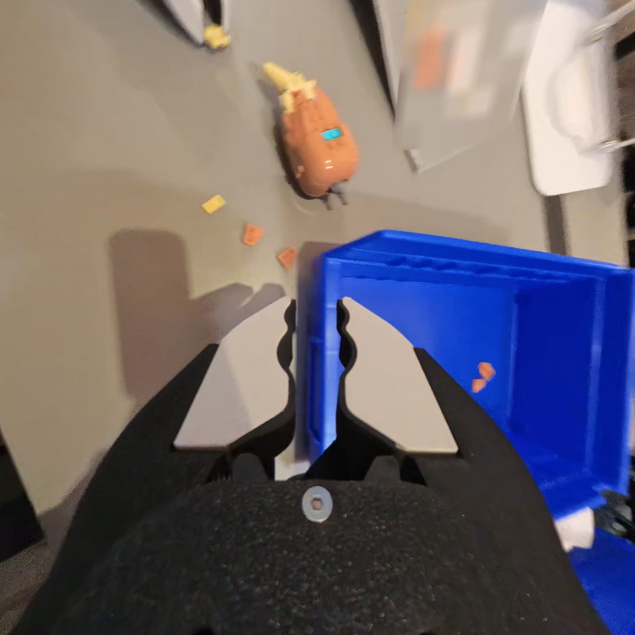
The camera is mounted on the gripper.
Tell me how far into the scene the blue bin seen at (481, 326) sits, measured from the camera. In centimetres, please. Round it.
32cm or so.
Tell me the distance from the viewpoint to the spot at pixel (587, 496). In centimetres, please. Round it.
It's 24cm away.
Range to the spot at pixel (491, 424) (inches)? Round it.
Looks like 3in.
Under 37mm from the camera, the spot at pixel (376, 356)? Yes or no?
No
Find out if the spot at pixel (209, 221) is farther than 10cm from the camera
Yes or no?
Yes
